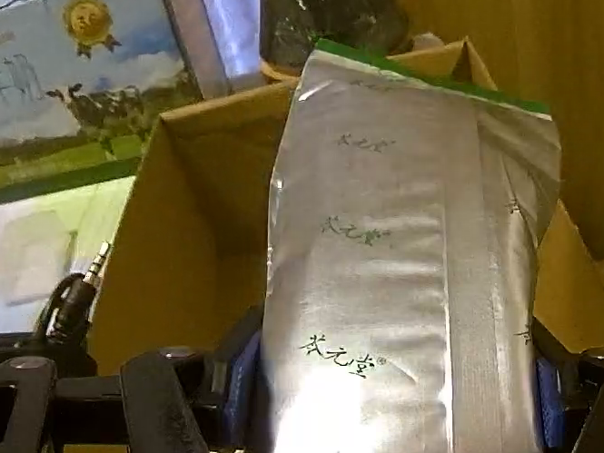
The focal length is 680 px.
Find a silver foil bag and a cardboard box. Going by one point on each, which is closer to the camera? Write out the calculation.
Silver foil bag: pixel (413, 197), depth ≈ 12.9 cm
Cardboard box: pixel (186, 267), depth ≈ 41.0 cm
Compare the depths: 12.9 < 41.0
Closer: silver foil bag
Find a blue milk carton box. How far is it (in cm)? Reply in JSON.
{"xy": [50, 70], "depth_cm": 55.4}
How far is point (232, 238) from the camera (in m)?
0.49
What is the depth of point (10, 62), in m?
0.55
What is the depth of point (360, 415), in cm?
10.2
